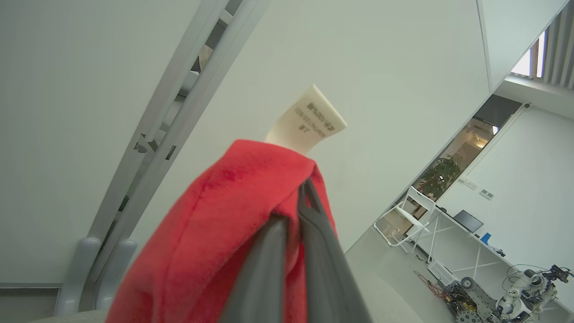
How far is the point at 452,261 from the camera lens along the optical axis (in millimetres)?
3032

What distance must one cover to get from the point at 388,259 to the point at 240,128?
9.057ft

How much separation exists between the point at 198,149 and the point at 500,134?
4.51m

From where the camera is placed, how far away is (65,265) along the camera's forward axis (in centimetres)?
47.2

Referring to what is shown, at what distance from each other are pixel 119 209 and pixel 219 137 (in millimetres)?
267

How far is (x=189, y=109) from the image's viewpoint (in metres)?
0.43

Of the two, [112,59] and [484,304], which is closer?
[112,59]

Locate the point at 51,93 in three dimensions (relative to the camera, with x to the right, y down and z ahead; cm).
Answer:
(-35.5, -10.2, 31.3)

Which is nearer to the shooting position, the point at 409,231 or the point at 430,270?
the point at 430,270

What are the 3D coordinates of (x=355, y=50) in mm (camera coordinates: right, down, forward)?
(159, -254, 501)

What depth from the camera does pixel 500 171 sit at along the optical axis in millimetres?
3094

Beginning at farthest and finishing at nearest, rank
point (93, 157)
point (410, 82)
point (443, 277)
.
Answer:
point (443, 277) > point (410, 82) > point (93, 157)

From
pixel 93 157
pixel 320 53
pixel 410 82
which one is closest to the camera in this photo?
pixel 93 157

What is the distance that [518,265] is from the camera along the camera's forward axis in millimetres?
2532

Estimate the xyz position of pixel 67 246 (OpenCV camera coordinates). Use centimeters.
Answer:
(-47.3, 18.4, 45.0)

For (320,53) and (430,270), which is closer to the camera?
(320,53)

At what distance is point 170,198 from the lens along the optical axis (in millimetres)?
509

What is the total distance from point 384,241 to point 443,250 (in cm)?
101.2

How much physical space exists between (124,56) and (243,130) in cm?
24.6

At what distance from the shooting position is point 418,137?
84.8cm

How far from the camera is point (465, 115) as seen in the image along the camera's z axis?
0.93 meters

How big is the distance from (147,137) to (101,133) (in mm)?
72

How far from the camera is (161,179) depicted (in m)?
0.48
